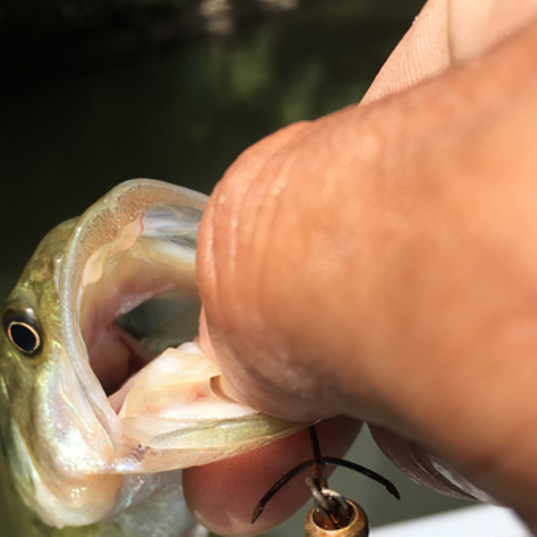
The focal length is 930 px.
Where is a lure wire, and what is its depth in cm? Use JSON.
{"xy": [319, 484], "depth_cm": 8.3}
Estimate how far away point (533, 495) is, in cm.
6.1
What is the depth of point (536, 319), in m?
0.058
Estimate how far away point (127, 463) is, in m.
0.093
